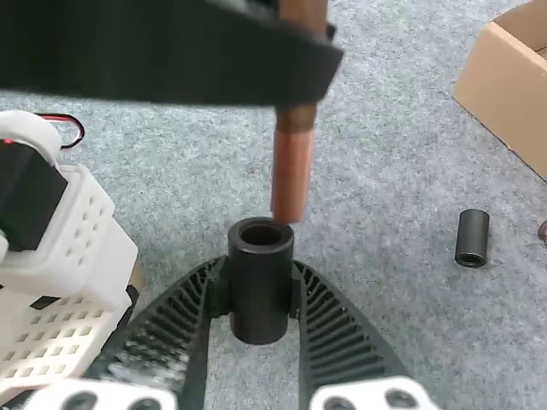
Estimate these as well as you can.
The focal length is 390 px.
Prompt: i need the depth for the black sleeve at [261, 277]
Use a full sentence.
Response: From where the picture was taken, the black sleeve at [261, 277] is about 4.4 in away.

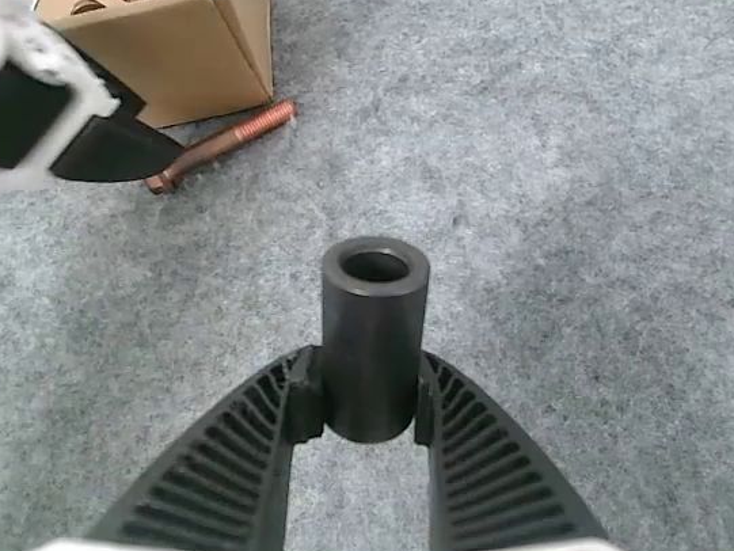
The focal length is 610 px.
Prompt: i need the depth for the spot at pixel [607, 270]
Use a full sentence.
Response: From where the picture was taken, the spot at pixel [607, 270] is about 9.1 in away.

